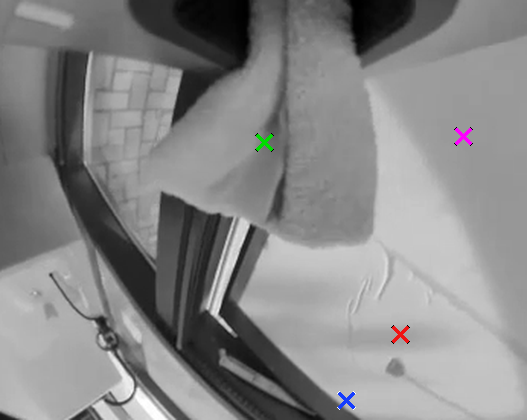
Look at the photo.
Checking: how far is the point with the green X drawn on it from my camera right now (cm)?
9.4 cm
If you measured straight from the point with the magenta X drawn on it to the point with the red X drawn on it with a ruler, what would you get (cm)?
27.2 cm
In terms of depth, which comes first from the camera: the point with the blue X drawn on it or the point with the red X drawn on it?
the point with the red X drawn on it
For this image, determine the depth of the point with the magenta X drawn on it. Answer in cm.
16.3 cm
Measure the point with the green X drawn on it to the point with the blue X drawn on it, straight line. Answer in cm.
56.8 cm
